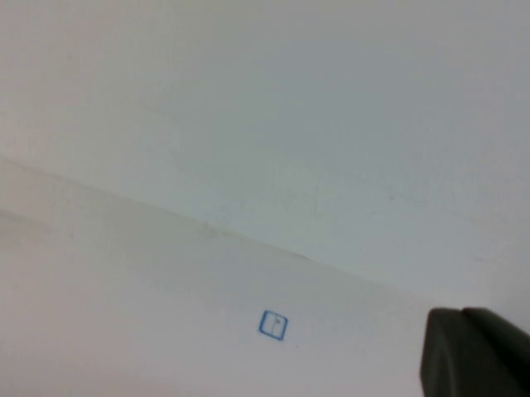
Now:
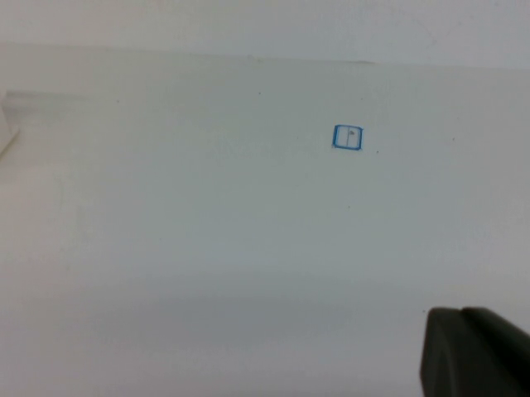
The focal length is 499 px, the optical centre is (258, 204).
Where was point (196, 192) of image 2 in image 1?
[120, 349]
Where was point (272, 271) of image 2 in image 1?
out of view
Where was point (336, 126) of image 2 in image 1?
[265, 312]
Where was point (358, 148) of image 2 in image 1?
[281, 338]
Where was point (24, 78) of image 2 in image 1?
out of view
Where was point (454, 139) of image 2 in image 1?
[364, 349]
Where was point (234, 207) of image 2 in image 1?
[153, 374]
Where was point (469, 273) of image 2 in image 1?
out of view
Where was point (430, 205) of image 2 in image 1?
out of view
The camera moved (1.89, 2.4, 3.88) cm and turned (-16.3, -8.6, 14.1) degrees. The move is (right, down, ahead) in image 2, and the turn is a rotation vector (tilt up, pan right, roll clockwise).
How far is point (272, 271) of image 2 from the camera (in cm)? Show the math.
Same point in image 1: out of view, so can't triangulate
Depth ≈ 35.5 cm
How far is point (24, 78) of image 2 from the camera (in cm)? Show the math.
Same point in image 1: out of view, so can't triangulate
Depth ≈ 52.3 cm
